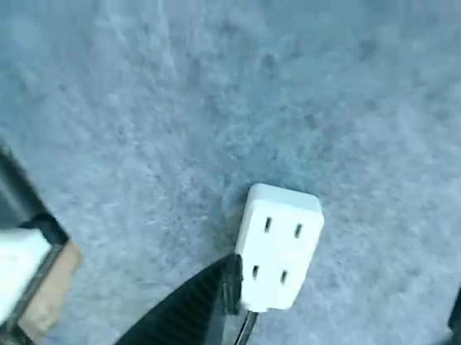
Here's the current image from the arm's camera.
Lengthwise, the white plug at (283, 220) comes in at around 0.052 meters.
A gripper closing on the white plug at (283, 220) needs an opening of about 0.030 meters.
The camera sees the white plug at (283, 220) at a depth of 0.141 meters.
